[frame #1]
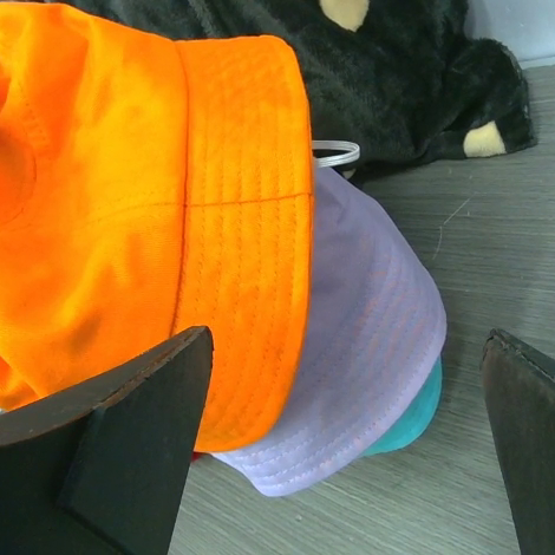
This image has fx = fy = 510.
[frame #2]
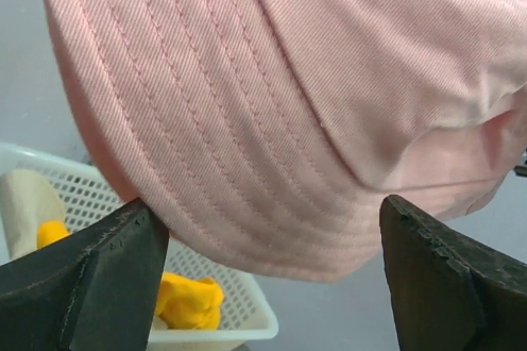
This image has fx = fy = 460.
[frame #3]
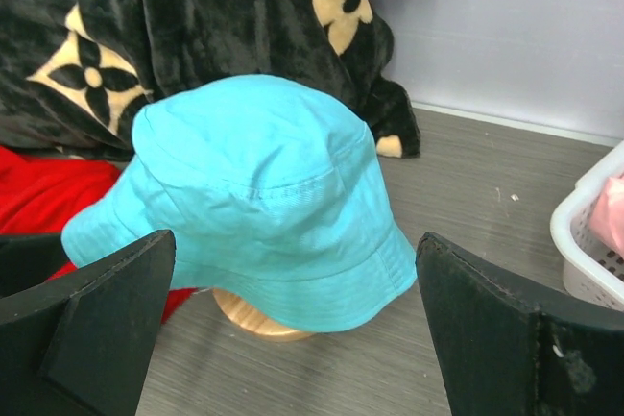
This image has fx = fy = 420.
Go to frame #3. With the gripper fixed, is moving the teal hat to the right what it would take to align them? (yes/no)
Yes.
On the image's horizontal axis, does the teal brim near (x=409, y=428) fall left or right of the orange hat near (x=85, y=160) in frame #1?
Right.
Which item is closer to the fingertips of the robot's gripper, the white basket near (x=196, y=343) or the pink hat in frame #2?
The pink hat.
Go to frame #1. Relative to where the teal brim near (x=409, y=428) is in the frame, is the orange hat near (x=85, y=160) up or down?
Up.
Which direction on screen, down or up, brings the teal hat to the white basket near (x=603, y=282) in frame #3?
Down.
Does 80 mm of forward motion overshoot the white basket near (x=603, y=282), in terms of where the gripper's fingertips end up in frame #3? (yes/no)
Yes.
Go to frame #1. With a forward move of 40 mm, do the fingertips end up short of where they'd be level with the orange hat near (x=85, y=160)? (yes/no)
Yes.
